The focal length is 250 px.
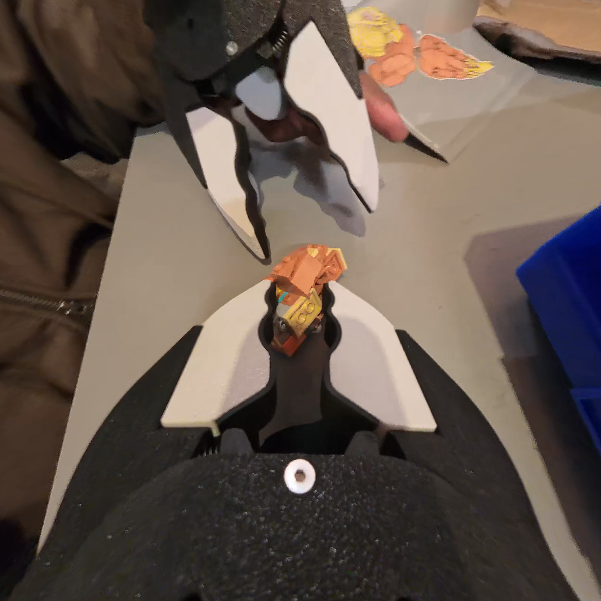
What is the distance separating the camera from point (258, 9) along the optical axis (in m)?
0.119

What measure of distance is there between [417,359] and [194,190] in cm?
23.5

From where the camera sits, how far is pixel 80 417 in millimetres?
172

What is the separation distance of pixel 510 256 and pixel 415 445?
0.546 feet

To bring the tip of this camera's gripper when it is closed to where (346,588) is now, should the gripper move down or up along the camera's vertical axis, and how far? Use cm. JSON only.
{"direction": "down", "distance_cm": 5.1}

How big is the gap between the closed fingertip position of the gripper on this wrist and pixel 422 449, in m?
0.100

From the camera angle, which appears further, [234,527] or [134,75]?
[134,75]

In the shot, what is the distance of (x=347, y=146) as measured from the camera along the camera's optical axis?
0.445 ft

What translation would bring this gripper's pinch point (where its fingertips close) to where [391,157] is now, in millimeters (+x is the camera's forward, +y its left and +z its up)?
(66, -76, 111)

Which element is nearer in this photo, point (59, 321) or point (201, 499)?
point (201, 499)

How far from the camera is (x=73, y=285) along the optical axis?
0.207m

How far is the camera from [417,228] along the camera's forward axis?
184mm

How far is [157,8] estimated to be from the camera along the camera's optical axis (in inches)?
4.95

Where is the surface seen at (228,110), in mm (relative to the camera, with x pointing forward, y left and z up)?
(161, 46, 122)

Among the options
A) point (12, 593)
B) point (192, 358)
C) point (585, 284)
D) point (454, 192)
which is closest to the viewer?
point (12, 593)

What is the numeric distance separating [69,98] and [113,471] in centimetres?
32.4

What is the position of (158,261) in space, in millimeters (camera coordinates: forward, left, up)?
(210, 118, 32)

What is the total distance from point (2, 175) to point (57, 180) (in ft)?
0.116

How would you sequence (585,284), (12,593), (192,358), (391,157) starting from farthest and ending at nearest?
(391,157) → (585,284) → (192,358) → (12,593)

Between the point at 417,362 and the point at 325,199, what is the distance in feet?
0.532

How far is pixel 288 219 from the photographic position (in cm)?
20.4

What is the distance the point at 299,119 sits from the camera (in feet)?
0.569

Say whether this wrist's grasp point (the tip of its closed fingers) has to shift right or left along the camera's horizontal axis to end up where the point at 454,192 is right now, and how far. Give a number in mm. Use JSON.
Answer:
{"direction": "right", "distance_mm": 116}

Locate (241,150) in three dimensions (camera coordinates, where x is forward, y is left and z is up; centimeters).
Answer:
(15.0, 3.5, 8.9)

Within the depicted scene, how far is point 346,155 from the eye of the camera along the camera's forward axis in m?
0.137

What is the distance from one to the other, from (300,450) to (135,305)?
0.532 feet

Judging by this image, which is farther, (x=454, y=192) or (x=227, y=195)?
(x=454, y=192)
